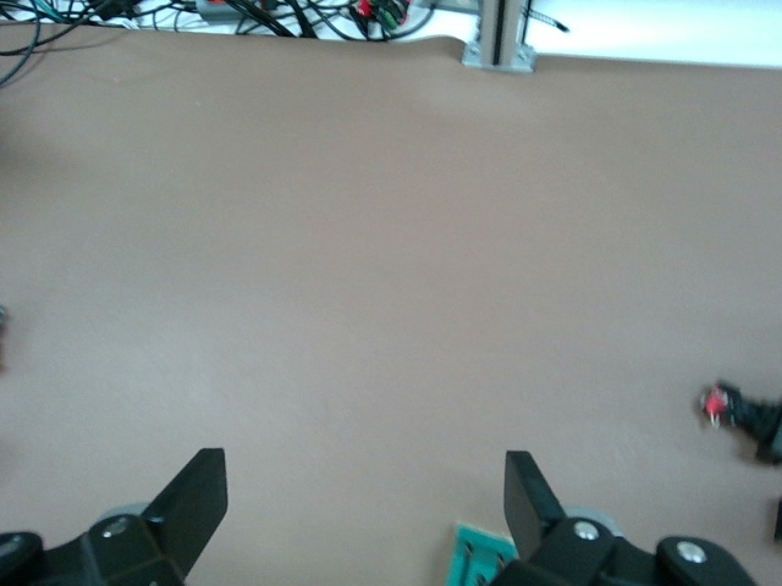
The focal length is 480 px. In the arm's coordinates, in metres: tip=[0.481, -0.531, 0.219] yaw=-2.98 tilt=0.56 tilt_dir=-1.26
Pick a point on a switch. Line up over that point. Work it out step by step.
Switch: pixel (483, 563)
Spot straight below the gripper: (413, 507)
Error right in the picture ≈ 0.048 m
Error up in the picture ≈ -0.037 m
Picture right, in the arm's axes = (cos(yaw), sin(yaw)) = (cos(-2.98), sin(-2.98)) = (-0.987, -0.161)
Picture up, in the arm's axes = (-sin(yaw), cos(yaw)) = (0.161, -0.987)
Move = error right * picture right + error up * picture up = 0.048 * (-0.987, -0.161) + (-0.037) * (0.161, -0.987) = (-0.053, 0.029) m
New position = tip + move = (0.481, -0.531) + (-0.053, 0.029) = (0.428, -0.502) m
Length of the move = sqrt((-0.053)^2 + 0.029^2) = 0.060 m
Lined up to begin with (within 0.02 m)? 0.060 >= 0.02, so no
